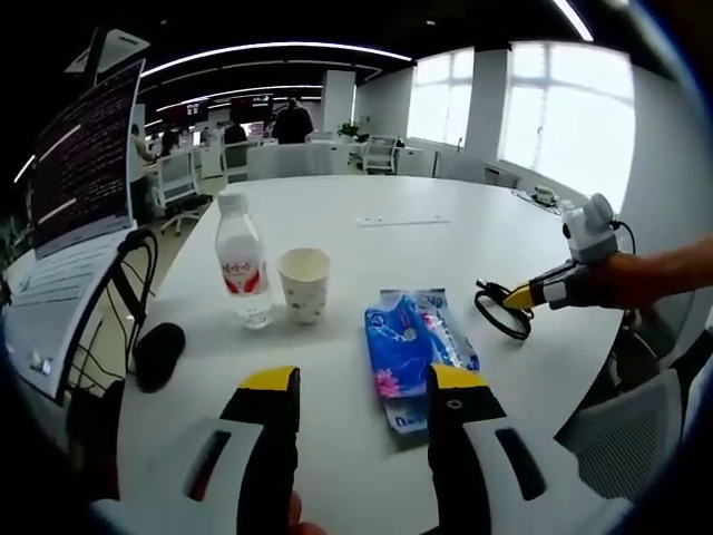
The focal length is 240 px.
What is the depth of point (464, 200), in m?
0.910
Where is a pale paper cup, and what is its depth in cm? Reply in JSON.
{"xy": [303, 283], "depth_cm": 24.8}
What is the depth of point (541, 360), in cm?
24.8
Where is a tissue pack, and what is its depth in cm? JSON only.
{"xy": [414, 351], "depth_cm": 23.9}
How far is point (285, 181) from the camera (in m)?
0.937
